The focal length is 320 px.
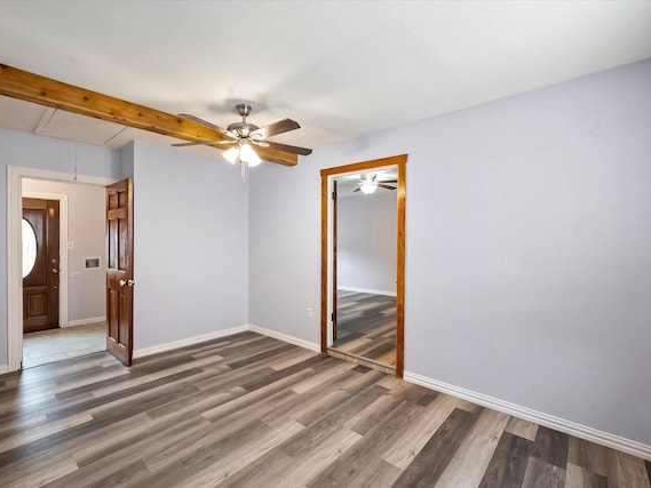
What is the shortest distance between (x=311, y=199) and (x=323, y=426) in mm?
2578

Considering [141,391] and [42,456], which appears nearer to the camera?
[42,456]

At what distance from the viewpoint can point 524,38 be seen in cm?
189

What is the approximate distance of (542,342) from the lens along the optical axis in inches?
98.2

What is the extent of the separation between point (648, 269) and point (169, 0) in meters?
3.21

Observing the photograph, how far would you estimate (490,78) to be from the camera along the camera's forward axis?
2356 millimetres

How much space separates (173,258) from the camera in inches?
163

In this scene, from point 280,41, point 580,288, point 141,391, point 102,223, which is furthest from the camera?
point 102,223

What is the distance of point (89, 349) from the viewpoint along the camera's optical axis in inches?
163

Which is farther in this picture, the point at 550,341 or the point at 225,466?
the point at 550,341

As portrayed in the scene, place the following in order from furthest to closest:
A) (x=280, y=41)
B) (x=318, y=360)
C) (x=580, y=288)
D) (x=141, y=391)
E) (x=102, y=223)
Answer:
1. (x=102, y=223)
2. (x=318, y=360)
3. (x=141, y=391)
4. (x=580, y=288)
5. (x=280, y=41)

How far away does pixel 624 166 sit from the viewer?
2179 mm

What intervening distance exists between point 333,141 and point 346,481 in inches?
127

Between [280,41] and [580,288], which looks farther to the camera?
[580,288]

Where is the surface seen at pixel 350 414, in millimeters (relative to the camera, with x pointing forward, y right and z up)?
(2643, 205, -1392)

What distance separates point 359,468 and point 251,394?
128 cm

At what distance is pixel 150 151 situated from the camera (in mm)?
3867

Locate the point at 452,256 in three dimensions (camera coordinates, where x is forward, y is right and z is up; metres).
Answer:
(2.97, 1.16, -0.11)

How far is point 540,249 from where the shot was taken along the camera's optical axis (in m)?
2.51

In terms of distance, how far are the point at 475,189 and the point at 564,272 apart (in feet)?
3.07

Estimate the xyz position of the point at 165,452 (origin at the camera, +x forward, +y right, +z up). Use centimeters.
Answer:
(216, -107, -139)

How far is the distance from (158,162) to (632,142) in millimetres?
4468

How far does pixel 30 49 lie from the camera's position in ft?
6.57
